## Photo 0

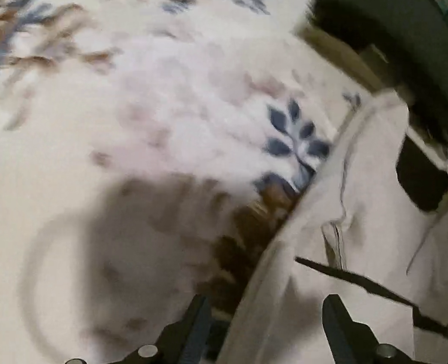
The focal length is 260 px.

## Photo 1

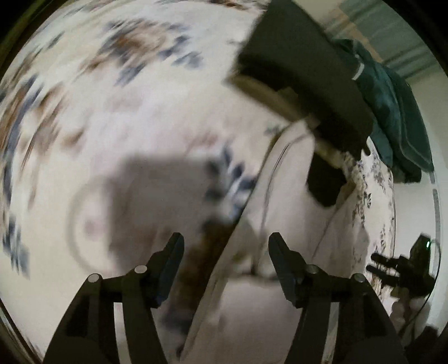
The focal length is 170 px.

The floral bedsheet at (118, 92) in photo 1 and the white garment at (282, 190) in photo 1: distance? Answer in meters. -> ~0.225 metres
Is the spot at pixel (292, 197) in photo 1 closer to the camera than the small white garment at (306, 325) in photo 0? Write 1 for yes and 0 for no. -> 0
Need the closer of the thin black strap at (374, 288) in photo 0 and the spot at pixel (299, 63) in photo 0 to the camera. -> The thin black strap at (374, 288) in photo 0
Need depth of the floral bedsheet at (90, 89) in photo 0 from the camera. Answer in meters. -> ~0.159 metres
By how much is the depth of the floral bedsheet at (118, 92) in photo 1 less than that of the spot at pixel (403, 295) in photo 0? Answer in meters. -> 0.045 metres
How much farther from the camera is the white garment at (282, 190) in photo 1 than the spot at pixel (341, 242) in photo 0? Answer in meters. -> 0.027 metres
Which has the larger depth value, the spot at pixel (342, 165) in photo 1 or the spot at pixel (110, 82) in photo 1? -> The spot at pixel (342, 165) in photo 1
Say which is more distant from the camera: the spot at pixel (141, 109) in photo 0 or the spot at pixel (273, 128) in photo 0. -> The spot at pixel (273, 128) in photo 0
